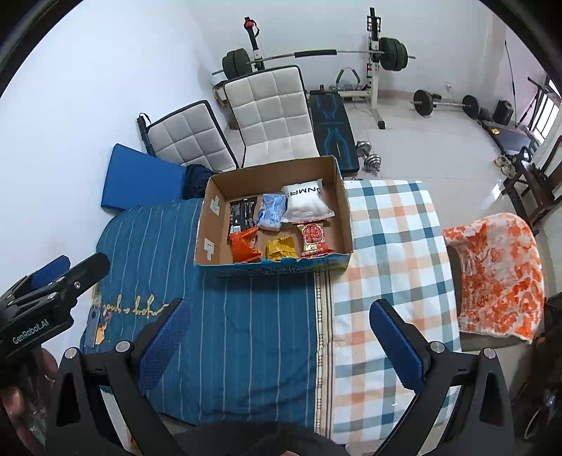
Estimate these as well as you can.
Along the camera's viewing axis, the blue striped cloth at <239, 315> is 49.0 centimeters out.
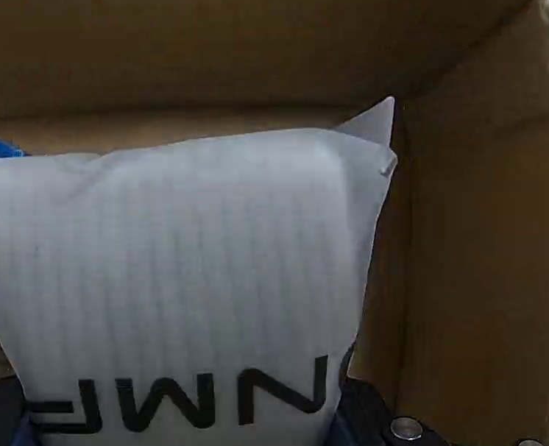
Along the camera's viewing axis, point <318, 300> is 8.4 centimeters out.
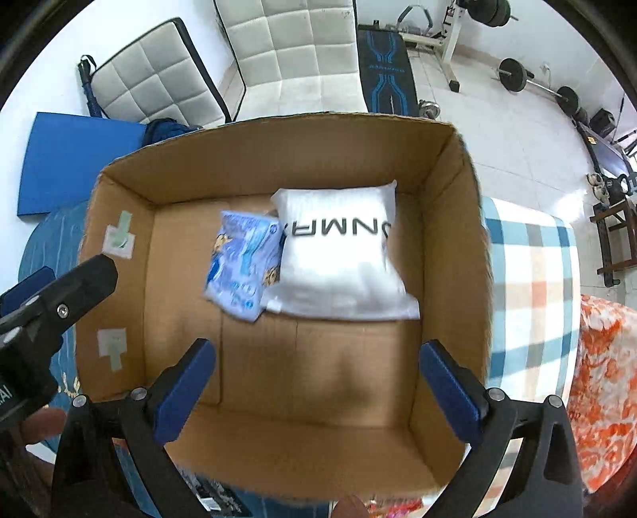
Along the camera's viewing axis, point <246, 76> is 61.2 centimeters out.
